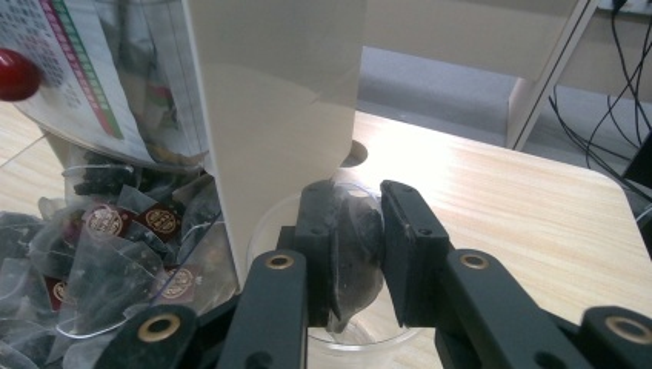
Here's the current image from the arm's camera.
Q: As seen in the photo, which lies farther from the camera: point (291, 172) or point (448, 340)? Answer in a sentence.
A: Of point (291, 172) and point (448, 340), the one sitting further away is point (291, 172).
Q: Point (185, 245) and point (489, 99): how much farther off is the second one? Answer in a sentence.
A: Measured from the camera, point (489, 99) sits behind point (185, 245) by 158.7 centimeters.
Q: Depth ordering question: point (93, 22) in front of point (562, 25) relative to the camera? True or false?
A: true
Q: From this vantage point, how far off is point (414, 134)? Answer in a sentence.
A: Point (414, 134) has a depth from the camera of 35.2 centimeters.
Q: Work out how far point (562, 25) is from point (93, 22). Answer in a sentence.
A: The distance separating point (562, 25) and point (93, 22) is roughly 142.3 centimeters.
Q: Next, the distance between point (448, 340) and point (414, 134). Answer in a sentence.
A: Point (448, 340) and point (414, 134) are 30.2 centimeters apart.
